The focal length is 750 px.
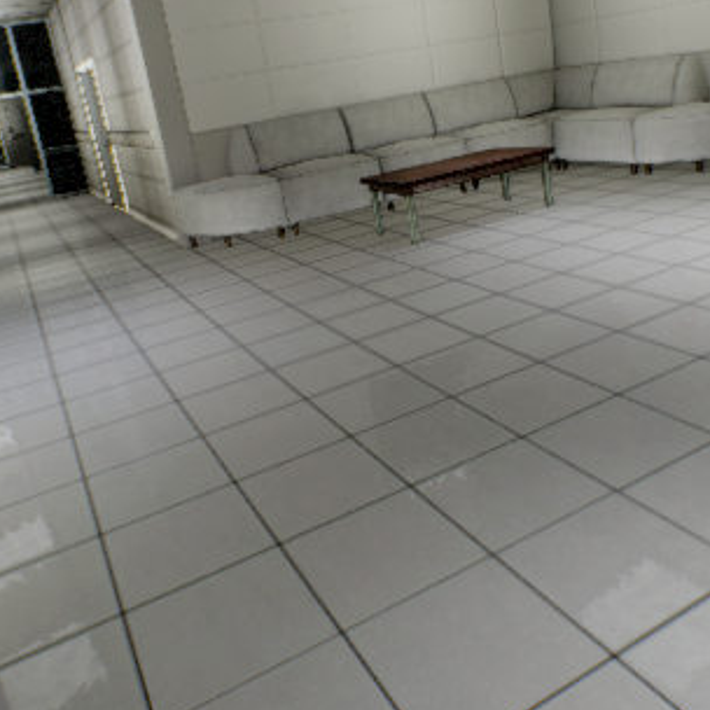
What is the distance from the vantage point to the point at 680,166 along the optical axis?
290 inches

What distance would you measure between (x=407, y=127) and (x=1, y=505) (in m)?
6.15

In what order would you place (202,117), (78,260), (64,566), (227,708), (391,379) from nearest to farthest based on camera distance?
(227,708) → (64,566) → (391,379) → (202,117) → (78,260)

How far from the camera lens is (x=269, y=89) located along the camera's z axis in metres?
7.58

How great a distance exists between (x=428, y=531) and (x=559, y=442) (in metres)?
0.67

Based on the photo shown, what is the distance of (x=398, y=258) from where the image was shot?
580 cm

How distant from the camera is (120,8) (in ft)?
24.3

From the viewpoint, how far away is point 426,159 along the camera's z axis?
7577 millimetres

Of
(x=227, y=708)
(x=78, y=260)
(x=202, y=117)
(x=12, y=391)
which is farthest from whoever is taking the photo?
(x=78, y=260)

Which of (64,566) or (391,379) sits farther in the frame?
(391,379)

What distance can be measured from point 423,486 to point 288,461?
0.62 m

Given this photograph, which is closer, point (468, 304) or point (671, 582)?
point (671, 582)

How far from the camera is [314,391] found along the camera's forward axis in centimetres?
368

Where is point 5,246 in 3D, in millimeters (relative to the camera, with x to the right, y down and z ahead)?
(-4451, -1459, 9713)

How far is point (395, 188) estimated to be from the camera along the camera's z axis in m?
5.98

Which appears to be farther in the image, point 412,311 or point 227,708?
point 412,311

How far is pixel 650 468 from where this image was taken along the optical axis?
2573mm

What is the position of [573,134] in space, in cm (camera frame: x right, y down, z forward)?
(242, -246, 787)

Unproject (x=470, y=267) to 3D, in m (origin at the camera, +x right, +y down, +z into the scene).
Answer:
(0.83, -0.65, 5.21)

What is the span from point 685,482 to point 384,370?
64.6 inches

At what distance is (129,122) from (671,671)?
27.9 ft

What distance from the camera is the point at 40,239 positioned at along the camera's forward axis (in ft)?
32.1

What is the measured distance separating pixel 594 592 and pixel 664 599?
0.58 ft
